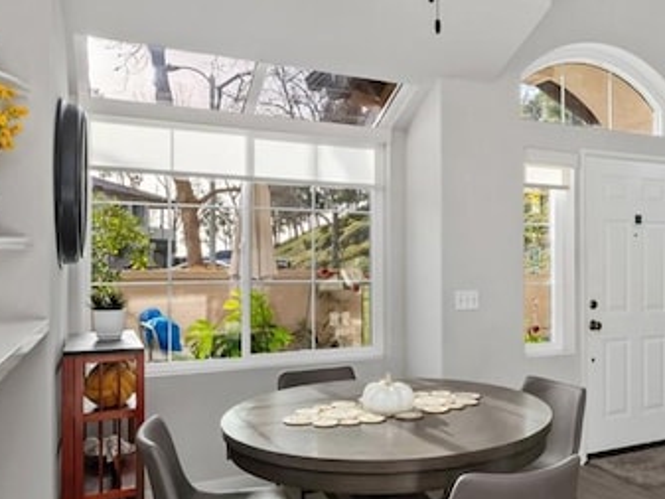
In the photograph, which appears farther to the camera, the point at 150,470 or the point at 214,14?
the point at 214,14

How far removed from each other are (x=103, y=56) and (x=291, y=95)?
103 centimetres

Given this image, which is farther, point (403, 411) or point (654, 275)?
point (654, 275)

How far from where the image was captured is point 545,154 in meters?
3.98

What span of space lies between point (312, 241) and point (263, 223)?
329mm

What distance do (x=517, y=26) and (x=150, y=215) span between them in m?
2.31

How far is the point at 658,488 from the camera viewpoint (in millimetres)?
3450

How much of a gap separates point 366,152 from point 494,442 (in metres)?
2.54

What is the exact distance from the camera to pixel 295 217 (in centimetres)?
395

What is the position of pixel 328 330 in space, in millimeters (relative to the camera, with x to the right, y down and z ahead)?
(-8, 519, 4003)

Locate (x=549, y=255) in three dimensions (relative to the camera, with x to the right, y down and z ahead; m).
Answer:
(1.50, 0.04, 4.12)

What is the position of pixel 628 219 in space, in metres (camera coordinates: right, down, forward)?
(2.10, -0.21, 4.18)

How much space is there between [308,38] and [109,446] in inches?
84.5

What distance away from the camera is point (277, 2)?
3047 mm

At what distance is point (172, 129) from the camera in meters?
3.69

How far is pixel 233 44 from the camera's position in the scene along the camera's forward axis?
327cm

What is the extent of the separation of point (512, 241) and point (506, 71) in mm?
1074

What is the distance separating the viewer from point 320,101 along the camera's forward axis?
3.94 m

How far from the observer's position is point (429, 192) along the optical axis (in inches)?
148

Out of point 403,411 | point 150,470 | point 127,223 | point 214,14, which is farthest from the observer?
point 127,223

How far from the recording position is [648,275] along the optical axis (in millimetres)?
4230

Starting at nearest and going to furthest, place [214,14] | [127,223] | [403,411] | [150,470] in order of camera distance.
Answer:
[150,470]
[403,411]
[214,14]
[127,223]
